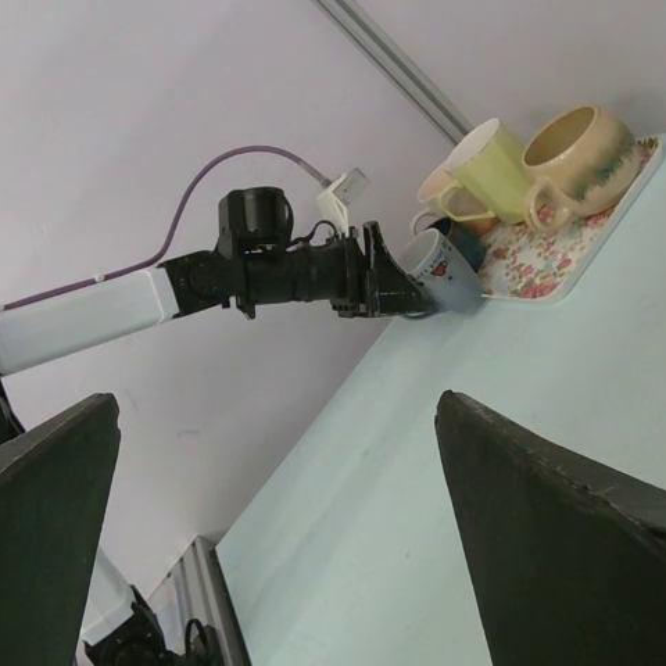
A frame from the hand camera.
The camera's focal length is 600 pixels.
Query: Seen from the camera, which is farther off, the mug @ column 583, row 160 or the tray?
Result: tray
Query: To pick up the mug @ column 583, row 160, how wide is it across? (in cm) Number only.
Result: 9.9
